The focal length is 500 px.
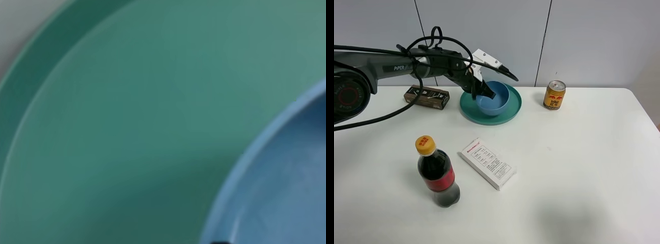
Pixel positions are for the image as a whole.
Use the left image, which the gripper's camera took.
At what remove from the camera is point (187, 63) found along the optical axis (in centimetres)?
21.9

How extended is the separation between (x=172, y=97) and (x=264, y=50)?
0.045m

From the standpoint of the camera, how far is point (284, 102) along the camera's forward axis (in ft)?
0.678

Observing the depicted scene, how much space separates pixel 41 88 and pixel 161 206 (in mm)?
76

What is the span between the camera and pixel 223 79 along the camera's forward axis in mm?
214

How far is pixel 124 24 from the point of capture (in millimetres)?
231

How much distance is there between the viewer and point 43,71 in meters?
0.225

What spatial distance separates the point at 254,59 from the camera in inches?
8.48

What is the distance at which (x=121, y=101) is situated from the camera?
21.8 cm

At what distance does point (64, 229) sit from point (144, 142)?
47mm

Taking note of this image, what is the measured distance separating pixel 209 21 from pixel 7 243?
126 millimetres

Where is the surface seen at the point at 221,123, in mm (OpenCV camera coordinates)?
(24, 0, 207)

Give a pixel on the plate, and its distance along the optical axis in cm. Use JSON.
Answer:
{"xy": [117, 125], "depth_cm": 21.5}

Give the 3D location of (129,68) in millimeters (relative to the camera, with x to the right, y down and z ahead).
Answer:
(-14, -24, 223)

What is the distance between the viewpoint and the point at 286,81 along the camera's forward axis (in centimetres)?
21.0
